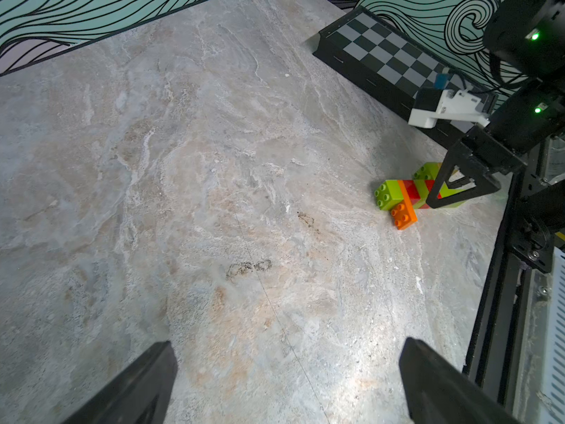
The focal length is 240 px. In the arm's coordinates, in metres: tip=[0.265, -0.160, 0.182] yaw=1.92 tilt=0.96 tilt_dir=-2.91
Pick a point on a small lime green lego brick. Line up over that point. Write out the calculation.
Small lime green lego brick: at (388, 195)
Going straight down, the gripper lands at: (258, 348)
Error right in the image ≈ 0.177 m
Error up in the image ≈ 0.183 m
Image right, in the arm's axes = (cos(yaw), sin(yaw)) = (cos(1.92), sin(1.92)) = (-0.342, 0.940)
Image up, in the arm's axes = (-sin(yaw), cos(yaw)) = (-0.940, -0.342)
Move = error right × image right + error up × image up = 0.177 × (-0.342, 0.940) + 0.183 × (-0.940, -0.342) = (-0.233, 0.104) m
Target = tip + move = (0.265, -0.160) + (-0.233, 0.104) = (0.032, -0.056) m
Length of the move = √((-0.233)² + 0.104²) = 0.255 m
Already lined up (within 0.02 m)? 0.255 ≥ 0.02, so no
